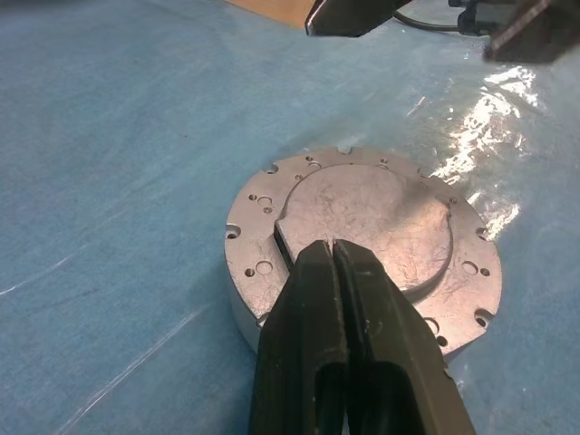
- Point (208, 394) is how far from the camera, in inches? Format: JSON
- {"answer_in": 4.4}
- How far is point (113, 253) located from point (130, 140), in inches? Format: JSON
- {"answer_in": 3.1}
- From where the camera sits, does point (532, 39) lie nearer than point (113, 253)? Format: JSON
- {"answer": true}
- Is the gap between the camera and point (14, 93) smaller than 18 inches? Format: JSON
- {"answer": true}
